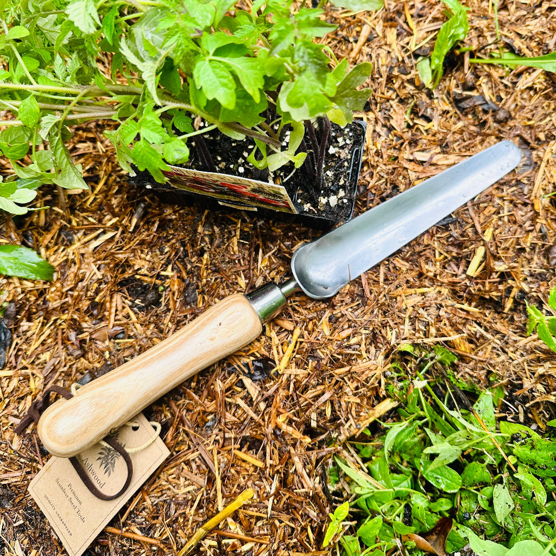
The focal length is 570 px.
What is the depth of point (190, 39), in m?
0.223
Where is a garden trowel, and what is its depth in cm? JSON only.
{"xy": [269, 301], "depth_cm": 32.2}
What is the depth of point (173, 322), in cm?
34.7
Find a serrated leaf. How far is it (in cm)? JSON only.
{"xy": [448, 40], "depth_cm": 35.4}
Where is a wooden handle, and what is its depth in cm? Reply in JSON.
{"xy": [147, 377], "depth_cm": 30.4}
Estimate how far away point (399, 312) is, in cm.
34.5
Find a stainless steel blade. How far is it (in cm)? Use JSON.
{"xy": [396, 222], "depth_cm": 34.2}
